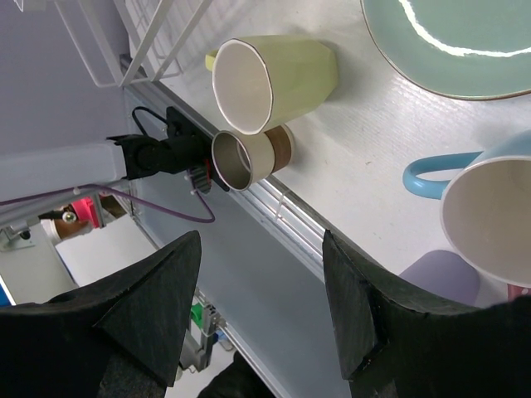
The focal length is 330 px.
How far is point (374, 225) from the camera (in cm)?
38.5
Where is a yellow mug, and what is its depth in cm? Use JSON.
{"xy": [270, 79], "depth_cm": 26.1}
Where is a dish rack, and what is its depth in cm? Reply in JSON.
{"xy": [143, 16], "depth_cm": 56.0}
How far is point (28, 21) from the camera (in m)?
0.55
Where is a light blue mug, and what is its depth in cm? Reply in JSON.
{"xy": [485, 201], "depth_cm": 22.9}
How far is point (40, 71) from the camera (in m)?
0.60
